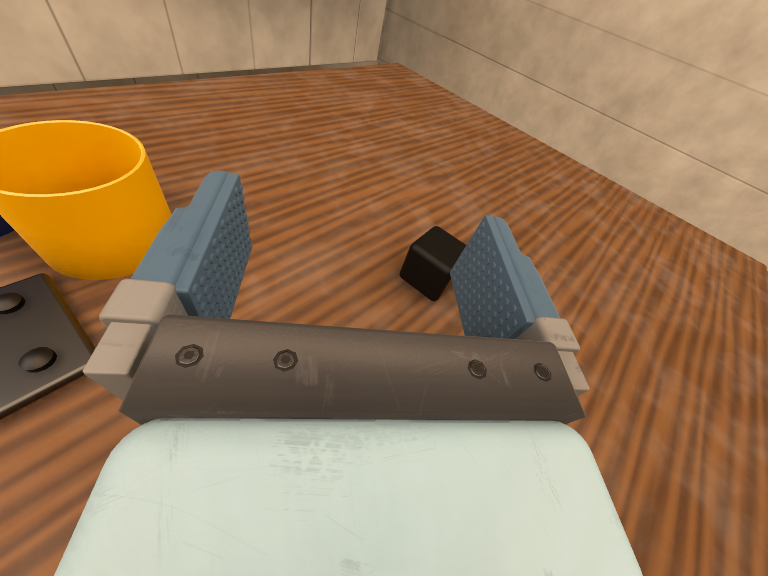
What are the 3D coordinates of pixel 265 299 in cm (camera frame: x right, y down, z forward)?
(-10.5, 1.0, 26.4)

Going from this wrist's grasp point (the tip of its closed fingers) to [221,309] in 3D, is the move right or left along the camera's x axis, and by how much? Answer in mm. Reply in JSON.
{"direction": "left", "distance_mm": 45}

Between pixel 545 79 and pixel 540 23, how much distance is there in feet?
0.852

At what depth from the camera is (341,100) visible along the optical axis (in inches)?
22.10

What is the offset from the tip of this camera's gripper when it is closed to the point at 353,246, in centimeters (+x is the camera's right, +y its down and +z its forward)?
(-2.5, -2.2, 20.1)

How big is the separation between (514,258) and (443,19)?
2.433m

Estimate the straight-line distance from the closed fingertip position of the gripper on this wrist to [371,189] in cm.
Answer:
29.6

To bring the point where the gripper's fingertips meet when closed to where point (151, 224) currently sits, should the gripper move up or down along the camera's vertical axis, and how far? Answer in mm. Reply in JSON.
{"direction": "up", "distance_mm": 27}

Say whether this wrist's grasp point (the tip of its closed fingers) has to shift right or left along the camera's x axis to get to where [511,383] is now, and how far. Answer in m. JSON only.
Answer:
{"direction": "right", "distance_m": 0.038}

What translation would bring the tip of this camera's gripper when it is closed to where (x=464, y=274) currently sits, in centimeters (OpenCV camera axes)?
(4.5, 1.8, 0.7)

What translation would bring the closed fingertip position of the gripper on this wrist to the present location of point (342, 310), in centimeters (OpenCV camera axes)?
(-3.0, 4.5, 14.6)

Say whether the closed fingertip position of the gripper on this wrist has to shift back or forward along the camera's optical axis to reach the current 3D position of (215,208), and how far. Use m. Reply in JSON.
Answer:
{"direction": "back", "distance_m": 0.037}

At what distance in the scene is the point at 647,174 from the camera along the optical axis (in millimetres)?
1584

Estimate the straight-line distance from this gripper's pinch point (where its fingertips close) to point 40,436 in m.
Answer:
0.228

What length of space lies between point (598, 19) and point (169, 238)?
2152 millimetres

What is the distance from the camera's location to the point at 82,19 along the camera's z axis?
2.670 ft

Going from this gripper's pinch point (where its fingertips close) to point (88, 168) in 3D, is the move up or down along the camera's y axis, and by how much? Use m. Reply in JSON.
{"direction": "up", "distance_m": 0.079}

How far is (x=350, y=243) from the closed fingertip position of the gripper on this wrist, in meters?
0.206

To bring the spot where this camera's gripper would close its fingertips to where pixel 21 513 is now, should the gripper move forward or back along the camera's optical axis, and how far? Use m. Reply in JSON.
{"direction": "forward", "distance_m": 0.026}

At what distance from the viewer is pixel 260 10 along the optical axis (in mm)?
1099
